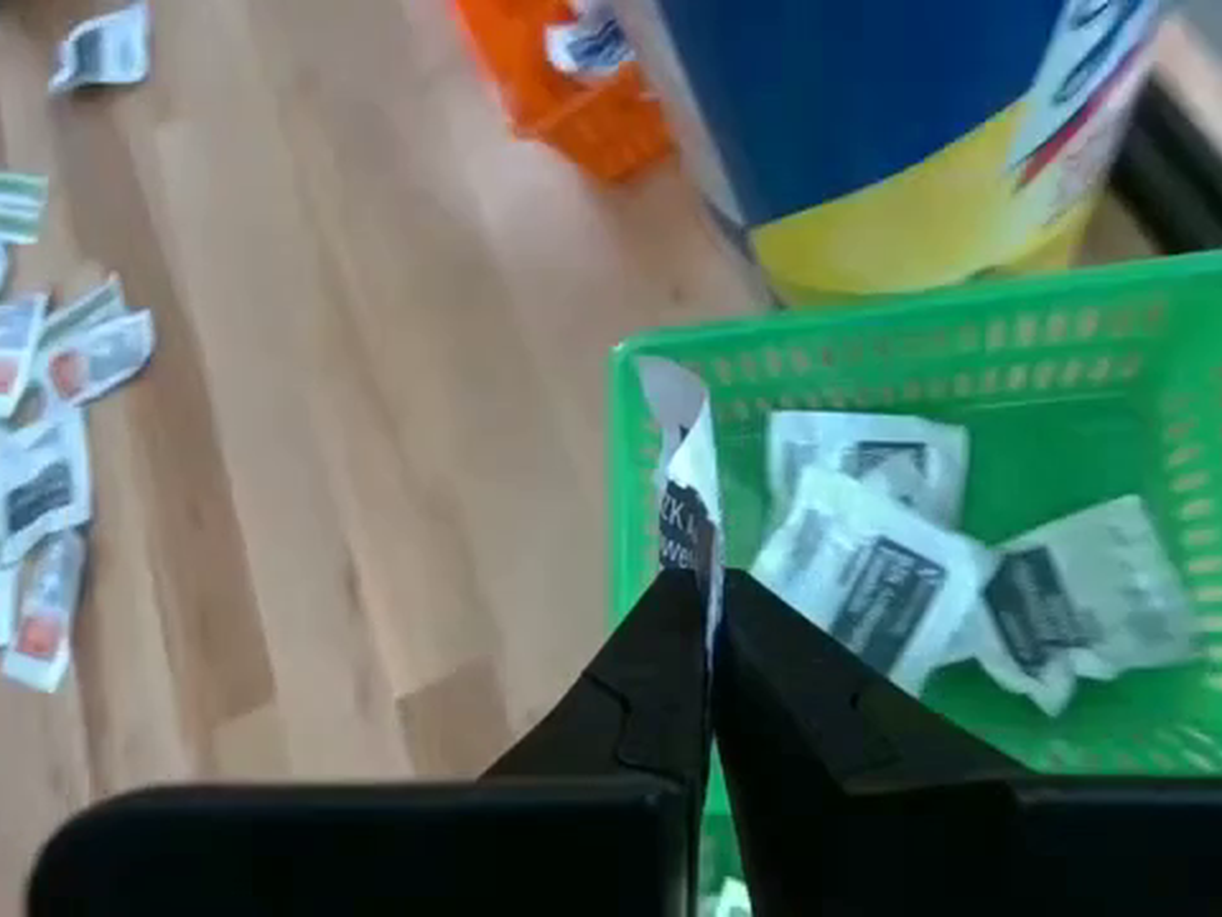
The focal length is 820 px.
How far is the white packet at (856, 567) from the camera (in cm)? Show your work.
Real size ≈ 5.2 cm
Endpoints: (782, 523), (959, 628)
Size in the image = √((959 - 782)² + (628 - 523)²) = 206 px
Distance = focal length · real size / size in the image = 820 · 5.2 / 206 = 20.7 cm
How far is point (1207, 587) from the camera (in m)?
0.20
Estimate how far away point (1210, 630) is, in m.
0.20
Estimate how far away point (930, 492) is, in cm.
22.4
